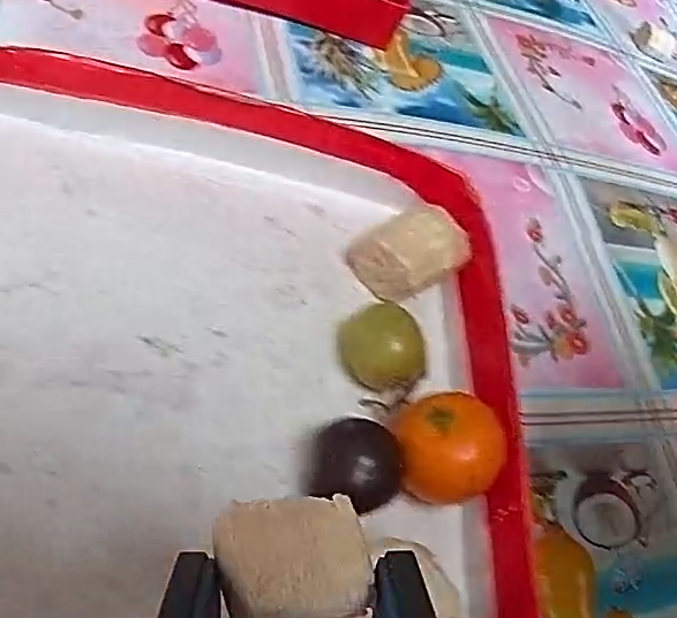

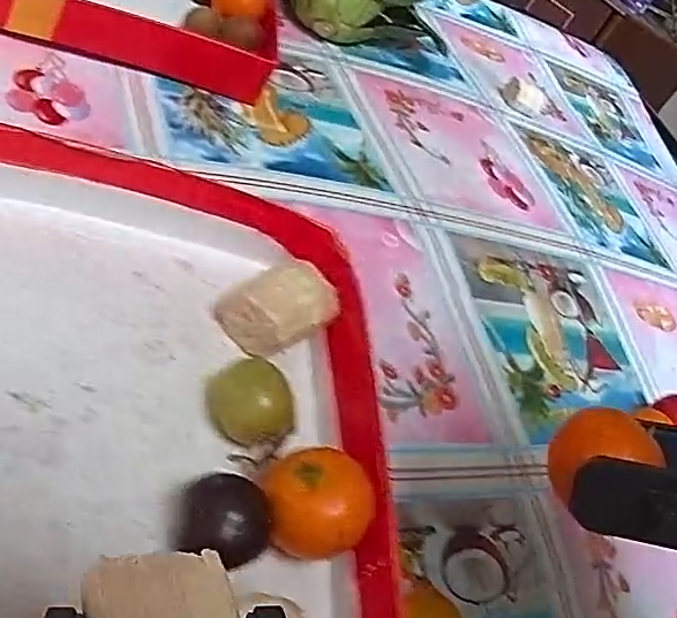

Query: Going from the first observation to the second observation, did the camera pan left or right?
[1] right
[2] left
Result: [1] right
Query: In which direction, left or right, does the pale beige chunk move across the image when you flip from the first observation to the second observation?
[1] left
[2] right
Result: [1] left
